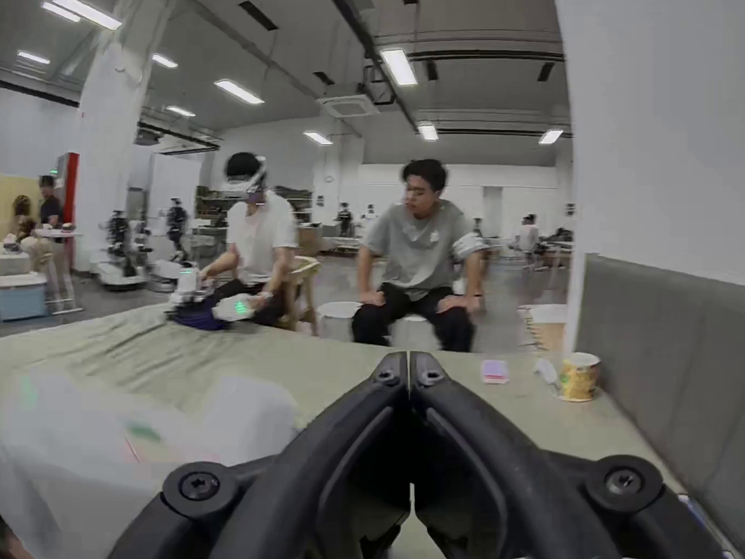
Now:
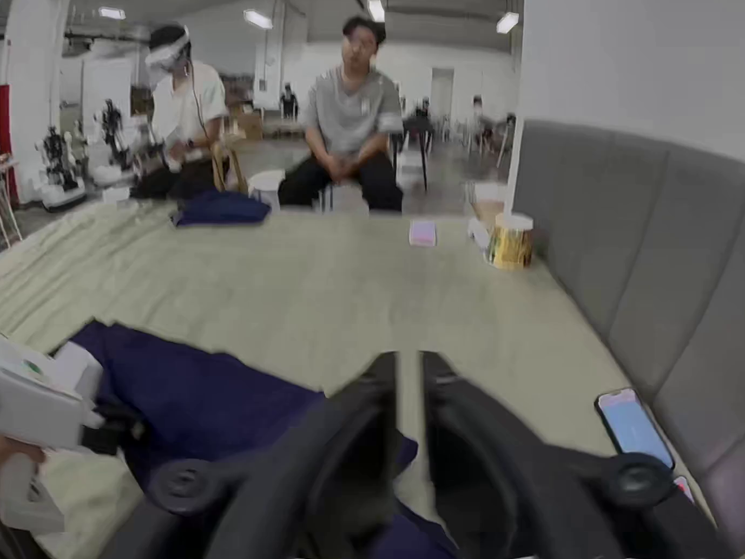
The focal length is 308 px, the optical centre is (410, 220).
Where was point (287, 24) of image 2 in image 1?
[345, 144]
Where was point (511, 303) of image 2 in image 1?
[580, 433]
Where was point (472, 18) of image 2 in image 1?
[517, 134]
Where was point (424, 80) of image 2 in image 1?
[476, 199]
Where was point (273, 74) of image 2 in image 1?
[331, 191]
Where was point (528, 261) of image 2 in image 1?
[594, 393]
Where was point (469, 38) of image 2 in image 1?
[515, 155]
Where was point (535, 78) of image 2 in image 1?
[590, 211]
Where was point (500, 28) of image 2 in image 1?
[544, 141]
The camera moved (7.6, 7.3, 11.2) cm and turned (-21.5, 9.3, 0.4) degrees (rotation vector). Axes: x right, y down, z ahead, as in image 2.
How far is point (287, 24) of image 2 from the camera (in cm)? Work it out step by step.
Match in image 1: (345, 144)
Lens distortion: too large to triangulate
Depth by eye ~ 663.3 cm
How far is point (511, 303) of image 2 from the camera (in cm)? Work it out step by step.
Match in image 1: (580, 433)
Lens distortion: too large to triangulate
Depth by eye ~ 59.9 cm
